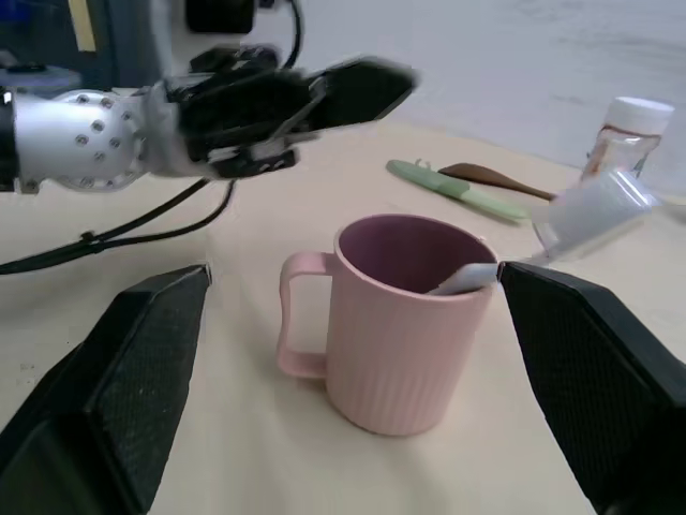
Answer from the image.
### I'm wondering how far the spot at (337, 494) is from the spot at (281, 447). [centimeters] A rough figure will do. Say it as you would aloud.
Four centimetres.

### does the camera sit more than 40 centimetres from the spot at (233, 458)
No.

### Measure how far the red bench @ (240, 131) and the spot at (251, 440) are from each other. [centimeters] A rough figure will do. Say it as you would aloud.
Not found.

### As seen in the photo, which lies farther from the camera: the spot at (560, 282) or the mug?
The mug.

